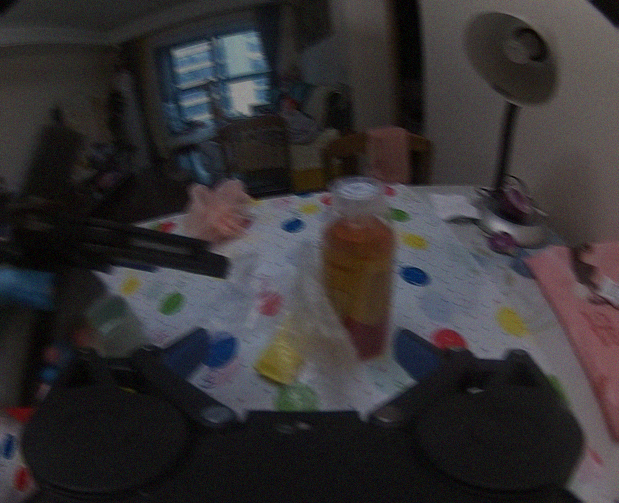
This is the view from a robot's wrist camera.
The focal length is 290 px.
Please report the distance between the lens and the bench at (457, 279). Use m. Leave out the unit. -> 0.383
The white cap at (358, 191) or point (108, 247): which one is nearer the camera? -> point (108, 247)
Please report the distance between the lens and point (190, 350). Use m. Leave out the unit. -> 0.108
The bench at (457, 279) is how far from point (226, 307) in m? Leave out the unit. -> 0.334
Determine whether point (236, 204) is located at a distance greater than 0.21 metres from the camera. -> Yes
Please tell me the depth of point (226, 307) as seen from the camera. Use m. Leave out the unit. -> 0.389
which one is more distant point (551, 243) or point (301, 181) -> point (301, 181)
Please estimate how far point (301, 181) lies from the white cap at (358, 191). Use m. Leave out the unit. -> 1.826
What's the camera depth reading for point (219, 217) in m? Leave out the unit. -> 0.486
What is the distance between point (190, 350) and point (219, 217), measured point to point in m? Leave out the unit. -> 0.409
